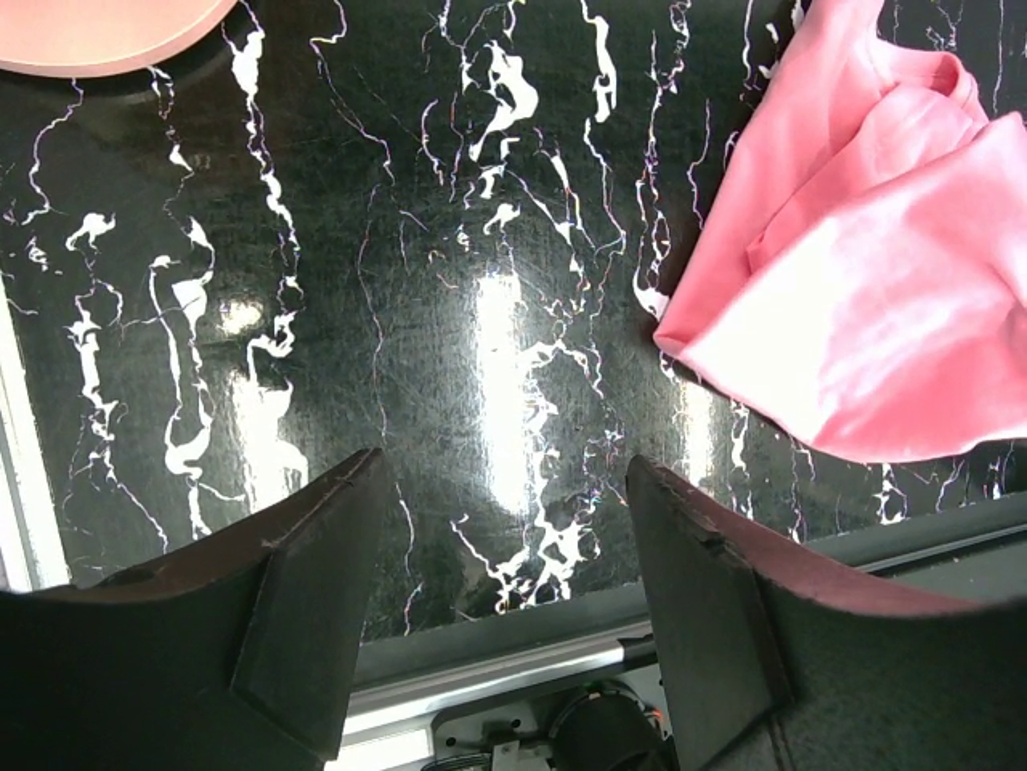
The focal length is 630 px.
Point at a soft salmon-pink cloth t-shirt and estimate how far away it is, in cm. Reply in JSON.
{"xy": [851, 297], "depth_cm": 37.6}
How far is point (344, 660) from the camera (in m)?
0.116
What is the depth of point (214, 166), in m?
0.284
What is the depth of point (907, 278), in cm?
37.5
